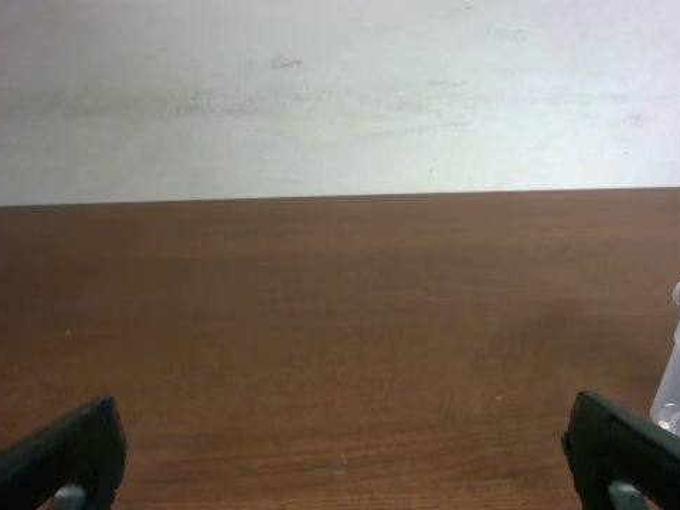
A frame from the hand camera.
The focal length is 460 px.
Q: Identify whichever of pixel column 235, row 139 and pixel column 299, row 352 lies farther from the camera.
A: pixel column 235, row 139
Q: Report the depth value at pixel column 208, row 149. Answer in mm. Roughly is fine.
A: 591
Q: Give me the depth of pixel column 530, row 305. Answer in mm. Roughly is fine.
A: 409
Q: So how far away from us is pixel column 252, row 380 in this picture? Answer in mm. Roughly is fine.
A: 341
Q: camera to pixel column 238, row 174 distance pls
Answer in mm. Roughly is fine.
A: 610
